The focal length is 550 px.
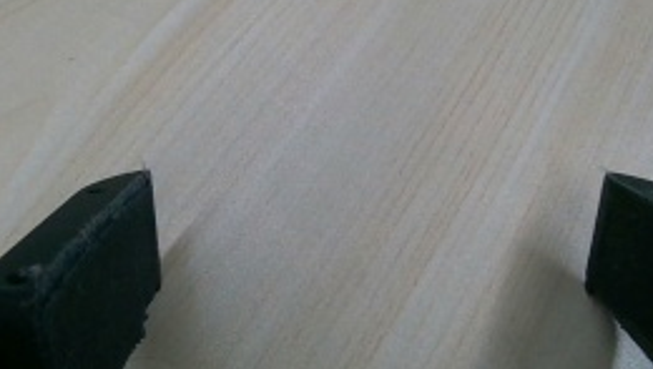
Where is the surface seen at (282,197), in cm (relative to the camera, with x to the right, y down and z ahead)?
(-0.9, 0.2, 11.0)

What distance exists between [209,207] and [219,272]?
0.014 m

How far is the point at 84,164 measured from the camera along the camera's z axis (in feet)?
0.369

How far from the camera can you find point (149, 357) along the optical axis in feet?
0.314

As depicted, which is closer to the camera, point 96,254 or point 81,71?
point 96,254

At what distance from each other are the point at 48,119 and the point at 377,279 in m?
0.079

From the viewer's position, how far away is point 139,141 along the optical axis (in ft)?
0.377

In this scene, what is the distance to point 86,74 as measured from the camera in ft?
0.403

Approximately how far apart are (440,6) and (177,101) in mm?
68

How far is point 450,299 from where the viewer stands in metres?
0.101

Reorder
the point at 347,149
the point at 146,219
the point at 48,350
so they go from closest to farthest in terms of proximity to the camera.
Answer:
the point at 48,350
the point at 146,219
the point at 347,149

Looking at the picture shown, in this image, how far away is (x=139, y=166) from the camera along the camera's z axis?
11.3 centimetres

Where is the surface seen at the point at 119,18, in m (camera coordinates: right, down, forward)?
(-0.050, -0.040, 0.130)

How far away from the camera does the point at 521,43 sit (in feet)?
0.419

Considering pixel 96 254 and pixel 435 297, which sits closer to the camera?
pixel 96 254

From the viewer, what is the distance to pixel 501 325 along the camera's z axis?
99 millimetres

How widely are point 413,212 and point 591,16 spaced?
71 mm

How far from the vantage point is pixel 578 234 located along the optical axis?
0.349 feet

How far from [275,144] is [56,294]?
0.061m

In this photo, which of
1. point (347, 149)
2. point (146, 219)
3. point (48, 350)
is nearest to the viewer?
point (48, 350)

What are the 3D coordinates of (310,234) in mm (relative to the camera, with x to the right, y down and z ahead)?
(-3, 10, 106)

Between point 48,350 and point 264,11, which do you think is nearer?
point 48,350

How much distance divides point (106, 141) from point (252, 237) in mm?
39
